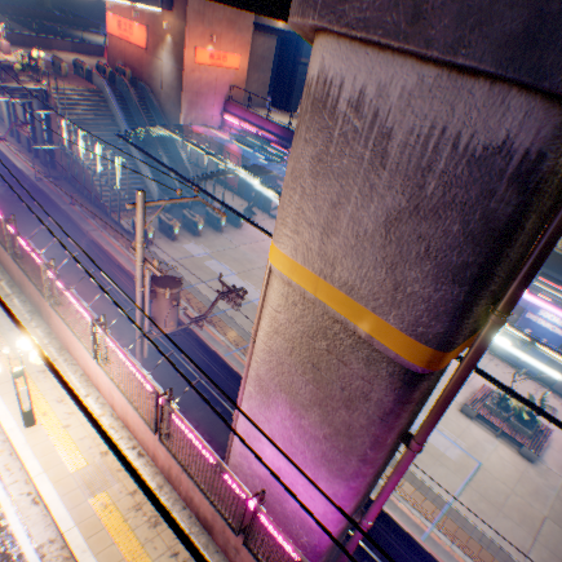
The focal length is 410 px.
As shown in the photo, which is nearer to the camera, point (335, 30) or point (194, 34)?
point (335, 30)

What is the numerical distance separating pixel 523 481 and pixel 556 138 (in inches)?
752

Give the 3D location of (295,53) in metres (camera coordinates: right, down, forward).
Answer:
(1.46, -21.90, 43.79)

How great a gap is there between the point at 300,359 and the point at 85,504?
16.2ft

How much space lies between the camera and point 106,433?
1.98 meters

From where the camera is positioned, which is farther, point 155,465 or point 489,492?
point 489,492

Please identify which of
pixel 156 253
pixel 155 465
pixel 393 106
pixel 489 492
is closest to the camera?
pixel 393 106

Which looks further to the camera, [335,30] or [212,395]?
[212,395]

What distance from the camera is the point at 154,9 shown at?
3381 cm

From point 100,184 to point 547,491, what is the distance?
109 ft

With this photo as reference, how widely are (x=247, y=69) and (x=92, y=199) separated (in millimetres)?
17869

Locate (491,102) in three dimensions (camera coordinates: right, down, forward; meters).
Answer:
(1.99, -1.64, 4.11)

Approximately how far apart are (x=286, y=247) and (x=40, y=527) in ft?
21.9

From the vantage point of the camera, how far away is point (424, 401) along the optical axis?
654 cm

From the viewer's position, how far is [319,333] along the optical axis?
6.42 meters

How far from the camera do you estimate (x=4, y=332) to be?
1077 centimetres

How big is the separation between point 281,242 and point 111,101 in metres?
34.2

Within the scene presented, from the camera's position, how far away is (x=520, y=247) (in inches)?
184

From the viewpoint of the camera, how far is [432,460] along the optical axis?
17.5 metres

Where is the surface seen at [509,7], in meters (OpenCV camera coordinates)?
(1.95, -2.29, 3.81)

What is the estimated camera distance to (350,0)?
4.84 m

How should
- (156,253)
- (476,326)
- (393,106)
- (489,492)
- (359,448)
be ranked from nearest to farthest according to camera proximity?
(393,106) < (476,326) < (359,448) < (489,492) < (156,253)

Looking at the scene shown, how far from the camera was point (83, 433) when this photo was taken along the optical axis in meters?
8.67
